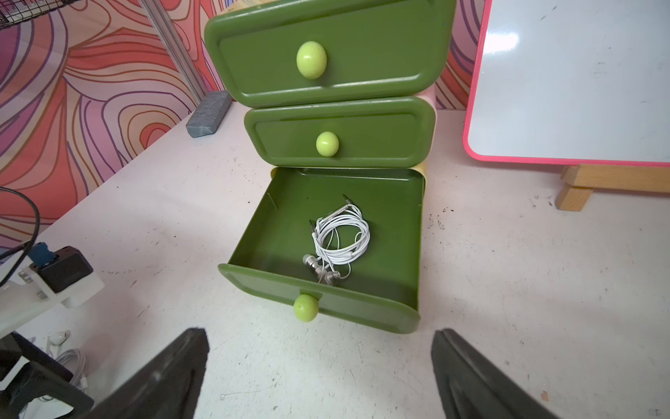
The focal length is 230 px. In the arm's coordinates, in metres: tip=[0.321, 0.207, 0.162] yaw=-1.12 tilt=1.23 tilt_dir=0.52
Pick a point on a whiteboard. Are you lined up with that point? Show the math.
Whiteboard: pixel (580, 90)
Going straight down, the gripper lands at: (357, 398)
Error right in the image ~ 0.242 m
Error up in the image ~ 0.204 m
Image right, in the arm's axes = (cos(yaw), sin(yaw)) = (cos(-1.12), sin(-1.12)) = (0.436, -0.900)
Image up, in the arm's axes = (-sin(yaw), cos(yaw)) = (0.900, 0.436)
Move = error right * image right + error up * image up = 0.242 * (0.436, -0.900) + 0.204 * (0.900, 0.436) = (0.289, -0.129) m
Goal = tip + move = (0.321, 0.207) + (0.289, -0.129) = (0.610, 0.078) m
Distance to move = sqrt(0.289**2 + (-0.129)**2) = 0.316 m
Lined up (within 0.02 m)? 0.316 >= 0.02, so no
